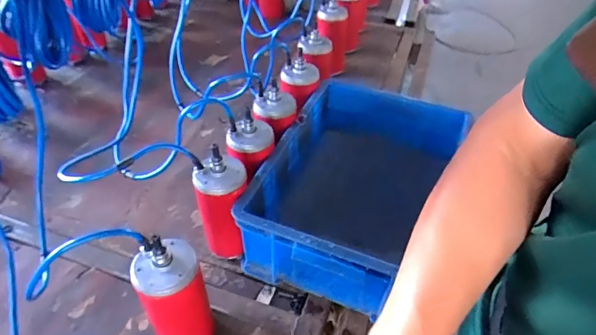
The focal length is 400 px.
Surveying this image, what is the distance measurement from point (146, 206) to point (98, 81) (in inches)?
21.41

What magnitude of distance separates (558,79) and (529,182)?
0.096 m

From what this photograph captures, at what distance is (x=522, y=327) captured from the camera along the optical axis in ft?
1.108

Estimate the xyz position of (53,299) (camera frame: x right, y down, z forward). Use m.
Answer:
(-0.370, 0.199, 0.606)

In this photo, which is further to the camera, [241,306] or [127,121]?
[127,121]

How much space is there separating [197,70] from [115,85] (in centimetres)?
24.1

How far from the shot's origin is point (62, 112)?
97.1 centimetres

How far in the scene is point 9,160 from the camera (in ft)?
2.704

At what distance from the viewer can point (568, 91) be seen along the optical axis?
0.292m

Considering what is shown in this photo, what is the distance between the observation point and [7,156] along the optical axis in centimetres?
82.7

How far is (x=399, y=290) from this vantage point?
37.0 centimetres

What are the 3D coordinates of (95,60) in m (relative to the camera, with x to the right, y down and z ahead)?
(-0.556, -0.294, 1.102)

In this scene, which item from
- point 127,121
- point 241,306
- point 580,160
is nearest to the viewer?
point 580,160

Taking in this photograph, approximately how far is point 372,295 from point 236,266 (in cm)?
22.9

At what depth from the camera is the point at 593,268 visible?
24.2cm

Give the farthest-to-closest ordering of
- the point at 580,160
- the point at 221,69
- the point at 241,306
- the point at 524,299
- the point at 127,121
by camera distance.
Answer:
the point at 221,69, the point at 127,121, the point at 241,306, the point at 524,299, the point at 580,160

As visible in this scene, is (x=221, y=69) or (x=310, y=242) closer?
(x=310, y=242)

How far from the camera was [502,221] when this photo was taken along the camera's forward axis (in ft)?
1.181

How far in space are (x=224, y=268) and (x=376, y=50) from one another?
83.7 cm

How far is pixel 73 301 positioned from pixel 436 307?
21.12 inches

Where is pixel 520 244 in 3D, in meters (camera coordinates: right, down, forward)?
(0.201, 0.070, 0.363)

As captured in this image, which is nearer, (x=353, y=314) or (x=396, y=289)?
(x=396, y=289)

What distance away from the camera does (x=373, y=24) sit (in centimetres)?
131.6
